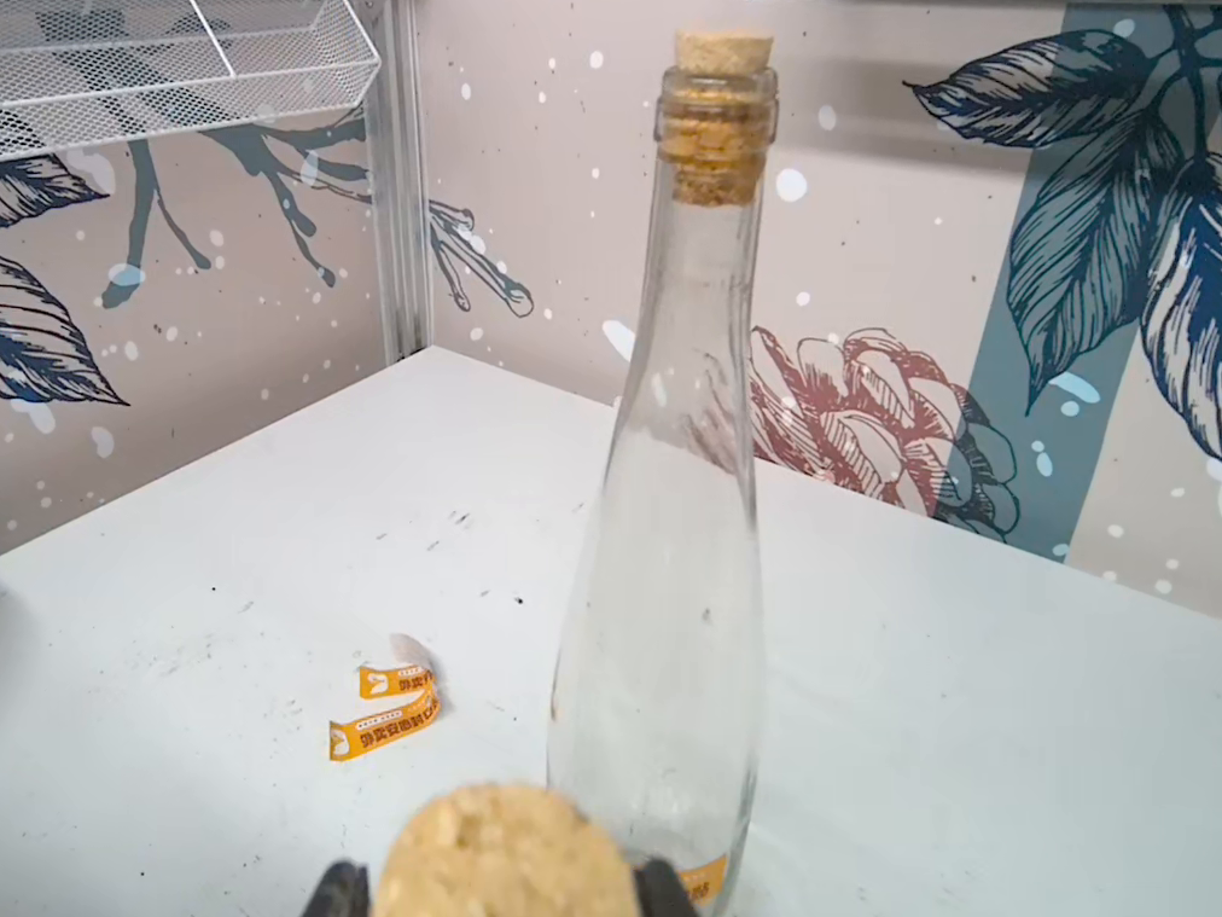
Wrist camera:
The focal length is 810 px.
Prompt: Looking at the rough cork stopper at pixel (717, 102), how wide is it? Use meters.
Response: I'd say 0.027 meters.

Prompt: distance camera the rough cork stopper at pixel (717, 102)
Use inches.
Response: It's 7.4 inches away.

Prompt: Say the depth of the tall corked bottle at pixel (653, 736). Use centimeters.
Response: Close to 25.4 centimeters.

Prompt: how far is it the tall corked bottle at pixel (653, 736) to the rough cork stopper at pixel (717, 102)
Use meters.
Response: Somewhere around 0.172 meters.

